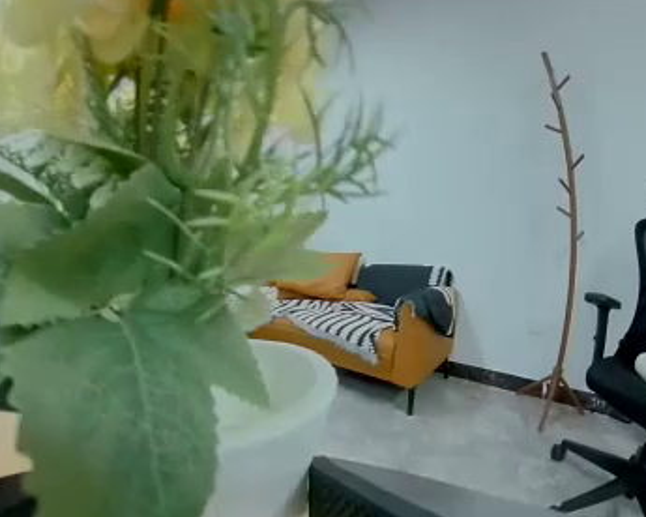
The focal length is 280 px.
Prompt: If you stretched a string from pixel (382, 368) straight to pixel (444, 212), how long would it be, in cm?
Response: Approx. 97.7 cm.

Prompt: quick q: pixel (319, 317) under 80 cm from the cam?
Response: No.

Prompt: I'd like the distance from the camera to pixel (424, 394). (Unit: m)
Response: Approx. 1.411 m.

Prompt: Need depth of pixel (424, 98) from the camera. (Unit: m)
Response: Approx. 1.742 m.

